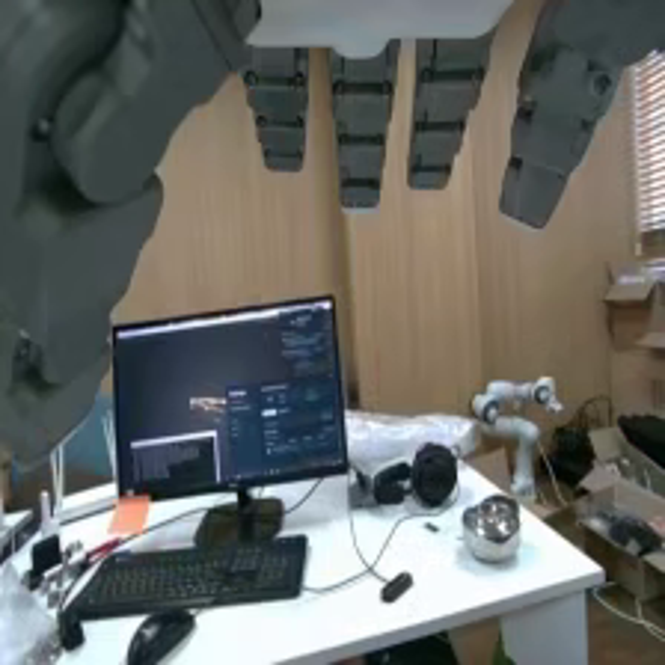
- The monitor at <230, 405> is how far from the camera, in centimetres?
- 98.6 centimetres
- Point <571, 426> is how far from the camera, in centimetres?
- 304.8 centimetres
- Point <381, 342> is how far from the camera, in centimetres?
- 270.1 centimetres
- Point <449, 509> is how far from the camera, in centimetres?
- 96.7 centimetres
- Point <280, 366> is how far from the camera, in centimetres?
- 99.9 centimetres
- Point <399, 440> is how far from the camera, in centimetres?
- 108.8 centimetres
